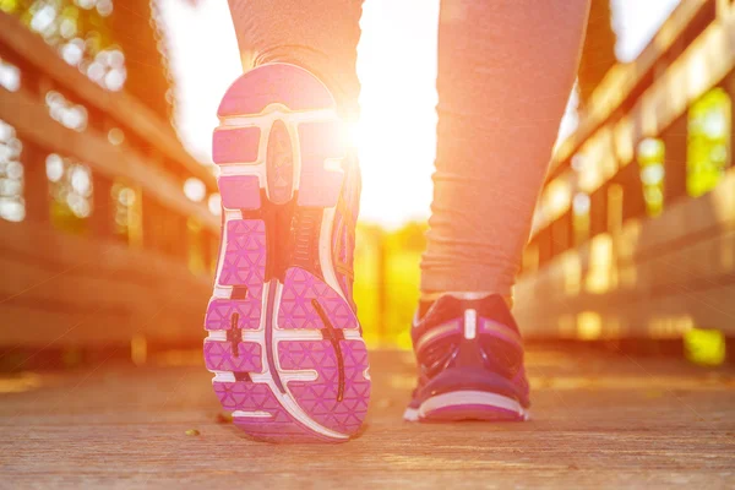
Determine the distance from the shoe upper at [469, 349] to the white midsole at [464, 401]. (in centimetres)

It's about 3.8 cm.

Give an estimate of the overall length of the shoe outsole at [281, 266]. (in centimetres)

I make the shoe outsole at [281, 266] about 24.2 cm.

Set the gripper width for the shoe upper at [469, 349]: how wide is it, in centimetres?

About 8.5 cm across.

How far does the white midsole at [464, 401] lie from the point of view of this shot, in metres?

I'd estimate 0.983 m.

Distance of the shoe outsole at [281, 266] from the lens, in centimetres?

The shoe outsole at [281, 266] sits about 89.3 cm away.

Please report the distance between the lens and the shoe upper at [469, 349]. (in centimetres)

Somewhere near 99.6 cm.

